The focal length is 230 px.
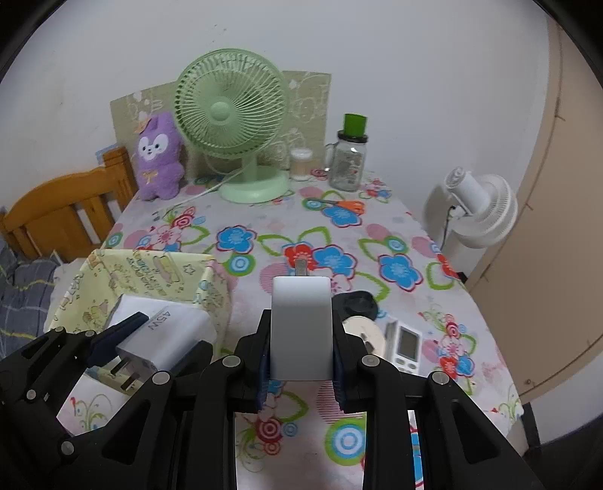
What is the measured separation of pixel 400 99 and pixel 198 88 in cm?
53.7

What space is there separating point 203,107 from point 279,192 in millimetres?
254

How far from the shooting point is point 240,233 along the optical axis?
0.407 meters

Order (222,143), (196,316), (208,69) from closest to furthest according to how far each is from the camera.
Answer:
(196,316) < (208,69) < (222,143)

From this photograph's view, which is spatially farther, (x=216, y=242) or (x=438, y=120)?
(x=438, y=120)

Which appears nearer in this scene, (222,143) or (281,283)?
(281,283)

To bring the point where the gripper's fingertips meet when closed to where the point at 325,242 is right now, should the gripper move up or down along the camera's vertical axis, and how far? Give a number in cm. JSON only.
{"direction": "up", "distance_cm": 6.4}

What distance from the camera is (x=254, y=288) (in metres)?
0.323

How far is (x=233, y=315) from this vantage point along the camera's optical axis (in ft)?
0.952

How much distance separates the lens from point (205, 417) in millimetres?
50

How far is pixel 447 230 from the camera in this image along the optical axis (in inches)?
26.74

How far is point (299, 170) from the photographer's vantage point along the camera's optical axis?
0.554 m

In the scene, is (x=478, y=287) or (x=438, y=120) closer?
(x=438, y=120)

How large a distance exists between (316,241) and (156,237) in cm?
31.2

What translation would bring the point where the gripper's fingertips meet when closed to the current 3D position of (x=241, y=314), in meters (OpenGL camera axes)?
(-0.077, -0.038, -0.162)

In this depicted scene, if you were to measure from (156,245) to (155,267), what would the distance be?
0.576 ft

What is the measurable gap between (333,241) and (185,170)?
463 mm

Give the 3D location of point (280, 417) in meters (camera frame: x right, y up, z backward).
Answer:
(-0.020, -0.167, -0.202)

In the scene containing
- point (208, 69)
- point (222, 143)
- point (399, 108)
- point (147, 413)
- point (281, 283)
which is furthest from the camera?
point (399, 108)

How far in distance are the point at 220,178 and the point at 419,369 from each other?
1.978 ft

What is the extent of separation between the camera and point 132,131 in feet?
1.430

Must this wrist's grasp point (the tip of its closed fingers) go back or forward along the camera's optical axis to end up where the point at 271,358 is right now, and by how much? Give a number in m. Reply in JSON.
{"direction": "back", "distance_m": 0.041}

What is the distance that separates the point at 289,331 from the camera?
0.300 feet

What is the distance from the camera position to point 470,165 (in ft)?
2.224

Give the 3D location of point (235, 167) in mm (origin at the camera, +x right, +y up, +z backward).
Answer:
(-177, 250, -590)

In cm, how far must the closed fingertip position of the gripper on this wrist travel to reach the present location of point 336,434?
16.3

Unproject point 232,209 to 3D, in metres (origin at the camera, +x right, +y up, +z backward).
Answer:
(-0.141, 0.101, -0.466)
